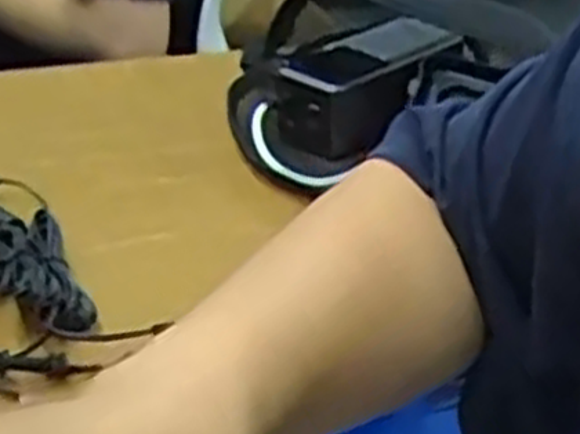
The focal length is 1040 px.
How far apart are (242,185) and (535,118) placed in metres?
0.288

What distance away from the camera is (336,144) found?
63.7 centimetres

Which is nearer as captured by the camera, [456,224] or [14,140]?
[456,224]

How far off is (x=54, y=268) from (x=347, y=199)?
153 millimetres

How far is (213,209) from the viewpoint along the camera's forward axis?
1.905ft

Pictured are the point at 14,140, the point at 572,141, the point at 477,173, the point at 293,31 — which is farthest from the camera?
the point at 293,31

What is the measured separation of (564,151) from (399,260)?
0.079 m

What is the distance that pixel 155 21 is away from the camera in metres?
0.966

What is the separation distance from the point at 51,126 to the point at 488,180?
14.03 inches

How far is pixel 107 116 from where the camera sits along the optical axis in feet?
2.225

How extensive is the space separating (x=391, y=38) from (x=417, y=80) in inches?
2.75

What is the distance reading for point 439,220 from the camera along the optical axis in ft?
1.286

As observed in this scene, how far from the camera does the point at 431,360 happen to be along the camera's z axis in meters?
0.384

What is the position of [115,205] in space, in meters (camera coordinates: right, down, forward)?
(-0.095, -0.006, 0.569)

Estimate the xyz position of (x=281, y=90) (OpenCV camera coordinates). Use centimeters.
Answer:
(-0.5, -7.6, 63.5)

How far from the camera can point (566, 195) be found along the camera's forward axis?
32.9 centimetres

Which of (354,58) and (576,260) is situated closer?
(576,260)

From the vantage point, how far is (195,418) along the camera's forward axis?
27.2 centimetres

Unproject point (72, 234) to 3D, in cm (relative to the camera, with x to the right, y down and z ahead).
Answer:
(-11.2, 0.9, 53.7)

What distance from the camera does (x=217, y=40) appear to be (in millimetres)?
1065

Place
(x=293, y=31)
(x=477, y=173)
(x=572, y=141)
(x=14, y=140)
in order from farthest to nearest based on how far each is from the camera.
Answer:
(x=293, y=31) → (x=14, y=140) → (x=477, y=173) → (x=572, y=141)

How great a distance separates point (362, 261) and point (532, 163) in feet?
0.235

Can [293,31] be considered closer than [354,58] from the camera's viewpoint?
No
